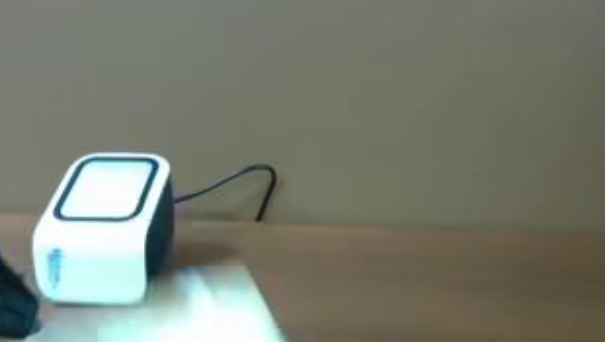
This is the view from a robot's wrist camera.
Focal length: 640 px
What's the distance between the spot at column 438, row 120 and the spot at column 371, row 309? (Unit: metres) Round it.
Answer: 0.20
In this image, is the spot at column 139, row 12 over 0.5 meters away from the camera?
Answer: yes
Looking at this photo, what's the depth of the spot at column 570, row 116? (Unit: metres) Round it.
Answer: 0.57
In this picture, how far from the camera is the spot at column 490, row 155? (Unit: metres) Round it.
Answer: 0.60
